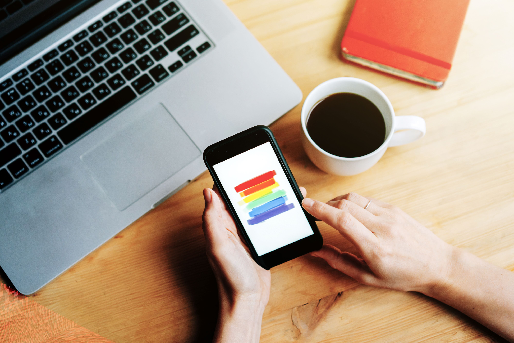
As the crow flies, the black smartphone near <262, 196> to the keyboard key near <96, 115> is 0.201 m.
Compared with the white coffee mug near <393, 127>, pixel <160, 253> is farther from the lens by 0.066 m.
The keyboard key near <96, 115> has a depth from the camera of 0.429 m.
